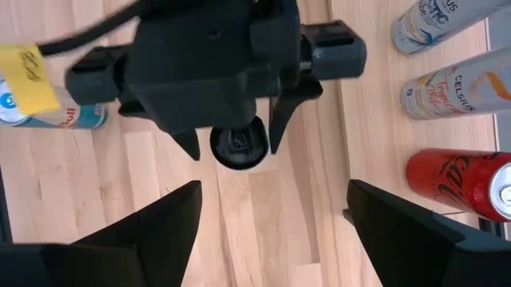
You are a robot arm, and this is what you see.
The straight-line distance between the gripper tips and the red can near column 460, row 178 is 24.0 cm.
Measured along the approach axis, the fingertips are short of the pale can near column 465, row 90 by 14.3 cm.
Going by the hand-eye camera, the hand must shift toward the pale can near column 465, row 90 up.
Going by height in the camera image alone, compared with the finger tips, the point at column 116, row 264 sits lower.
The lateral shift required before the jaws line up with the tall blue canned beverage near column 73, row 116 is 23.1 cm to the left.
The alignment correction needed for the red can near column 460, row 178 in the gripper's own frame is 19.3 cm to the right and 6.3 cm down.
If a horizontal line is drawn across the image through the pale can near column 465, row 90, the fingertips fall below it.
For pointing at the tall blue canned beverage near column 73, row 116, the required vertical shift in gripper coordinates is down.
